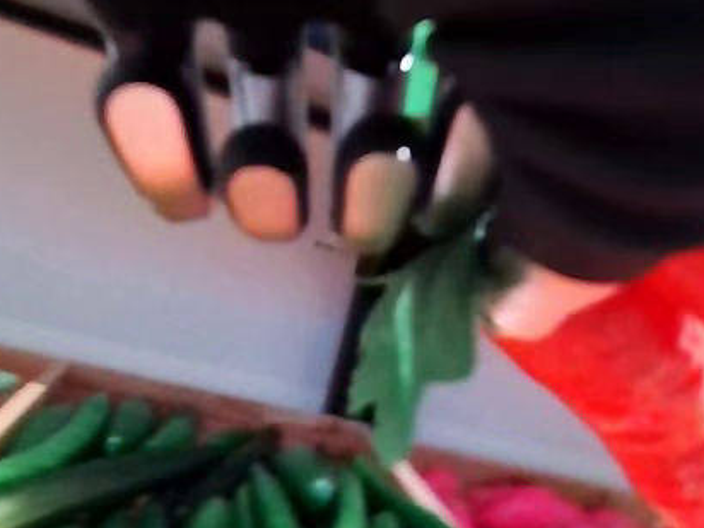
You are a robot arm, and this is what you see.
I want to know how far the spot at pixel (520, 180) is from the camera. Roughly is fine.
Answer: 93 millimetres
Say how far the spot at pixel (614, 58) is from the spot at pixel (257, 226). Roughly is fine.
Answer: 93 millimetres
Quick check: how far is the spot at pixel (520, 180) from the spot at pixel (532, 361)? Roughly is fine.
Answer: 108 millimetres
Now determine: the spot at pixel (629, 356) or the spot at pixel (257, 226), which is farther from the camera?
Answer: the spot at pixel (629, 356)
